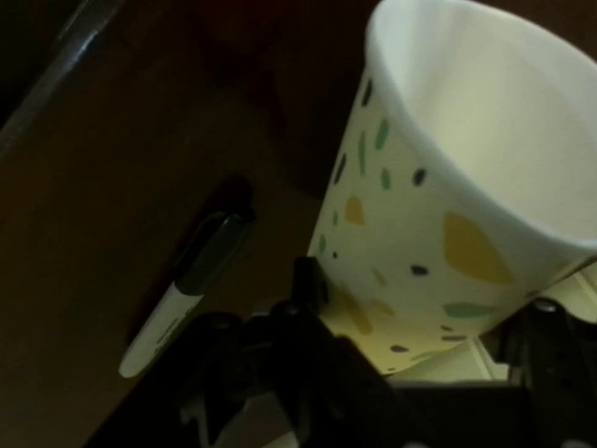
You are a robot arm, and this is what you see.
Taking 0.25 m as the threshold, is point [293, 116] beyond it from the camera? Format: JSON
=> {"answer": false}
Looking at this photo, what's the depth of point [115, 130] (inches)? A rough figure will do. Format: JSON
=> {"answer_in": 7}
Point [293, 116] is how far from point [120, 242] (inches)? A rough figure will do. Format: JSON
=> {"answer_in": 4}
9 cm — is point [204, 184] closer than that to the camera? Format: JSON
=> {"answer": false}
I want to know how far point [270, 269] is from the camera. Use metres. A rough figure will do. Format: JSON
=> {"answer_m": 0.24}
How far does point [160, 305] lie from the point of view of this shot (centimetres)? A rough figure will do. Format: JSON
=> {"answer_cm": 23}
